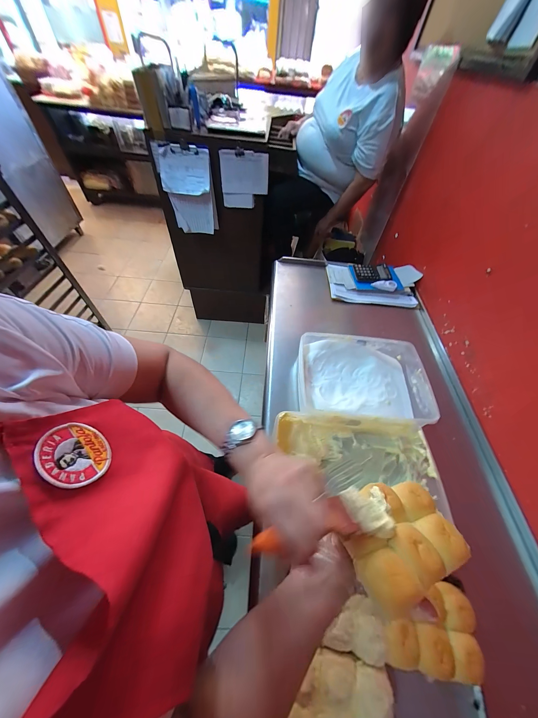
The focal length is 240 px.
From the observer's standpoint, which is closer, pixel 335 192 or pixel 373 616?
pixel 373 616

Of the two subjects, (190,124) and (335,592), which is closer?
(335,592)

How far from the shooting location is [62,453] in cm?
17.6

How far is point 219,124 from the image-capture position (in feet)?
3.494

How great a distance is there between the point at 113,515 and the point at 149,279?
234.4 centimetres

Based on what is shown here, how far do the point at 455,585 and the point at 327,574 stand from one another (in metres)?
0.332

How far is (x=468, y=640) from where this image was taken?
0.378m

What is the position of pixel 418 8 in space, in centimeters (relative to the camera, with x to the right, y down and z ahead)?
(49.7, -116.2, 78.1)

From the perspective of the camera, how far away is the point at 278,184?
3.693 ft

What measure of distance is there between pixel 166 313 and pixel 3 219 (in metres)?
1.013

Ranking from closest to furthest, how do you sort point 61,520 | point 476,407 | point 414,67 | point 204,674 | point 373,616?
1. point 61,520
2. point 204,674
3. point 373,616
4. point 476,407
5. point 414,67

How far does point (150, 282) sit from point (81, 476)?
2293 millimetres

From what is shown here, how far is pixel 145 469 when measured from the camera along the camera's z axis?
212 millimetres

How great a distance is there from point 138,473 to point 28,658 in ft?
0.331

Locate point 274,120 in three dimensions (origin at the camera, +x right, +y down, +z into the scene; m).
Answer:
(0.029, -1.221, 1.205)

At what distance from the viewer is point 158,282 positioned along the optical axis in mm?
2123

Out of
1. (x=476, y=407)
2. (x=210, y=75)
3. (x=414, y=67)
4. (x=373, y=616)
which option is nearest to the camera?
(x=373, y=616)

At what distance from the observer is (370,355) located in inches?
27.75

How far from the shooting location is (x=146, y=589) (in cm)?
16.9

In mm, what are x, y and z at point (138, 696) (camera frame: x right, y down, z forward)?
(-76, 198, 138)

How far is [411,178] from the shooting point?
1.003m

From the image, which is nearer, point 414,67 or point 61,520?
point 61,520

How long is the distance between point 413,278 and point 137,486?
1.112 metres
